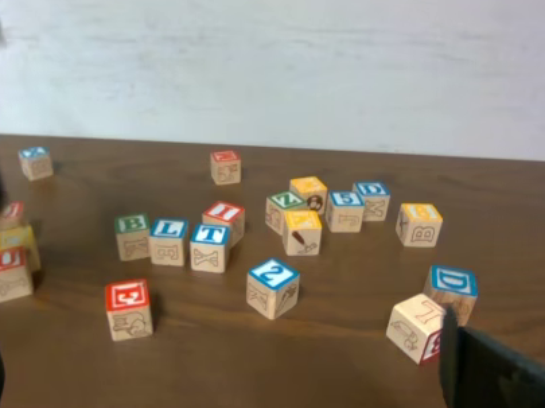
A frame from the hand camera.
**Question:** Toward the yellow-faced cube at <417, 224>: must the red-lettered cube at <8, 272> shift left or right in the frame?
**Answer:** right

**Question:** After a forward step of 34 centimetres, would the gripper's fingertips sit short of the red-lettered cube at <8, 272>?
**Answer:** no

